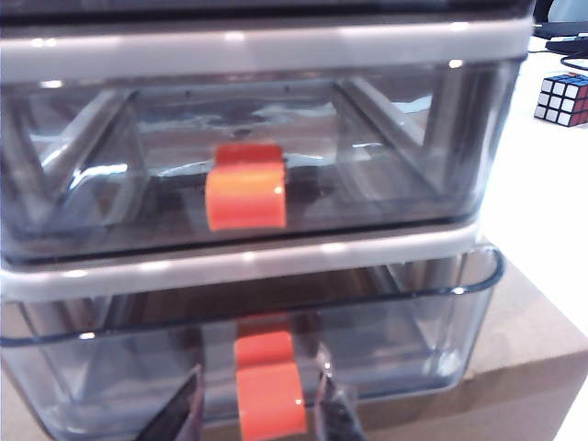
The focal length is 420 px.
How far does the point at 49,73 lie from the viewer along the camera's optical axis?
0.074 metres

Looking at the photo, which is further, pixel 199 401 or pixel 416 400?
pixel 416 400

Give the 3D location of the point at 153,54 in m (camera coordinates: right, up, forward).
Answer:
(-0.026, 0.030, 0.075)

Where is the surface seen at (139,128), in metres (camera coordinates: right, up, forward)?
(-0.034, 0.020, 0.089)

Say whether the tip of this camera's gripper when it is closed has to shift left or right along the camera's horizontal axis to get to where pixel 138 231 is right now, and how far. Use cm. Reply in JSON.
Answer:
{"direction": "left", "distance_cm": 3.0}

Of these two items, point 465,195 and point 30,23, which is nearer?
point 30,23

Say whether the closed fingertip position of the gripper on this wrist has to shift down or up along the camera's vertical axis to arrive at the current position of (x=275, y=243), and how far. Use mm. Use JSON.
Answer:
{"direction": "up", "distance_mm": 32}

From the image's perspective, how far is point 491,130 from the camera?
10.2cm

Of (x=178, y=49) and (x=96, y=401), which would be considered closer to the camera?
(x=178, y=49)

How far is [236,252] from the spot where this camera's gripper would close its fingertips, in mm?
32

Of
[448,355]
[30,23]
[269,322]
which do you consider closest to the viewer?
[30,23]

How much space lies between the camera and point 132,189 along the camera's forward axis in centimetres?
9.5

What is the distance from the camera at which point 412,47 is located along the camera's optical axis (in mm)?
85

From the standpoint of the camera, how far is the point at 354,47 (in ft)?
0.269

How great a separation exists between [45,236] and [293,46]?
0.070 metres

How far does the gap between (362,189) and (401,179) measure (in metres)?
0.010

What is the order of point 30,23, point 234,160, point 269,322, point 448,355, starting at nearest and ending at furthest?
point 30,23
point 234,160
point 269,322
point 448,355

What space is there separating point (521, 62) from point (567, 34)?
133.4 cm

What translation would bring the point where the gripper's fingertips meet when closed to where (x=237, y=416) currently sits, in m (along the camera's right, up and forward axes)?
(-0.010, -0.020, 0.029)

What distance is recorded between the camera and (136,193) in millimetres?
96

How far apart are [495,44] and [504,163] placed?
1.528 ft

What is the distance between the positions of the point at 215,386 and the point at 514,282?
0.130 meters

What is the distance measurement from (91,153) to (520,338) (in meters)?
0.150

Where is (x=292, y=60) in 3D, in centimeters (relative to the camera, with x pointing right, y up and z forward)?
(-0.2, 3.1, 8.1)

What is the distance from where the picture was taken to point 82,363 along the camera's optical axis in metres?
0.118

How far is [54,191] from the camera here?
0.302 feet

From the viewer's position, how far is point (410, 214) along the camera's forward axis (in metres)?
0.110
